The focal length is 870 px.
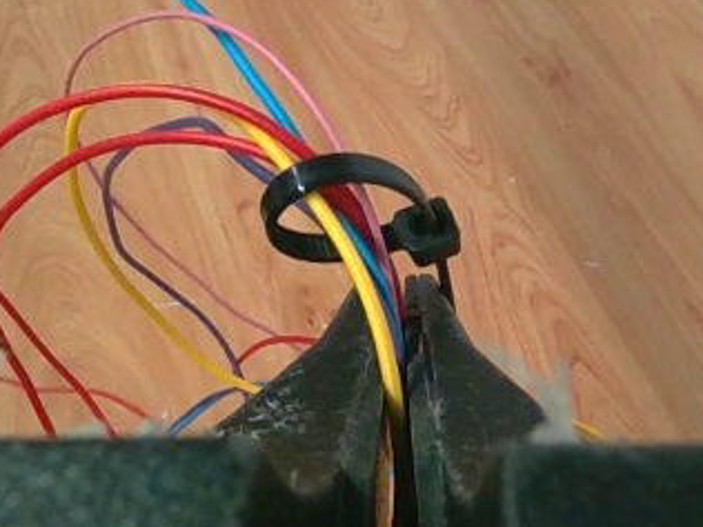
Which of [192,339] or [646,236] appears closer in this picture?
[192,339]

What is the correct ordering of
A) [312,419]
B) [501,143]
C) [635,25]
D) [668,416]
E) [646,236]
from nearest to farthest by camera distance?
[312,419]
[668,416]
[646,236]
[501,143]
[635,25]

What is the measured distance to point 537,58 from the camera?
20.43 inches

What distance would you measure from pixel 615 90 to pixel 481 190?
125 mm

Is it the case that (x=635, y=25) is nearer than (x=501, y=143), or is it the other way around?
(x=501, y=143)

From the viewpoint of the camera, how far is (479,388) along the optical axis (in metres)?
0.10

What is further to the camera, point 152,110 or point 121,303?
point 152,110

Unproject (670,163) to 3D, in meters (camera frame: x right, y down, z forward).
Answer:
(0.178, -0.056, 0.469)

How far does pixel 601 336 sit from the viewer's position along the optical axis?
39.6 cm

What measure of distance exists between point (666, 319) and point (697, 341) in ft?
0.06

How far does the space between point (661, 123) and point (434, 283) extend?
39.4 centimetres

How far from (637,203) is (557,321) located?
0.09m

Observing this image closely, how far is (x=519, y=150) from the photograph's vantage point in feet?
1.54

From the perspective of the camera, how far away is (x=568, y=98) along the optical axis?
1.628 ft

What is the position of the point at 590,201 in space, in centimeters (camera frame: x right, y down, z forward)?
(12.6, -3.3, 44.7)

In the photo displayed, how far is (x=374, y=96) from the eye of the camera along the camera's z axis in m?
0.49

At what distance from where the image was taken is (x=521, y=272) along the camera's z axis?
16.41 inches

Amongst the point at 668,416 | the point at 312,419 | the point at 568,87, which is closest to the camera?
the point at 312,419

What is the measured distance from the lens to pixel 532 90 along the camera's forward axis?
50.1 centimetres

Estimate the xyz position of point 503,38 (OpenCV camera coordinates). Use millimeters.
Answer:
(96, -141, 530)

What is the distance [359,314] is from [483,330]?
11.06 inches

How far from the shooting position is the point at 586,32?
1.766ft

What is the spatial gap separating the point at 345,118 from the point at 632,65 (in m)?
0.19
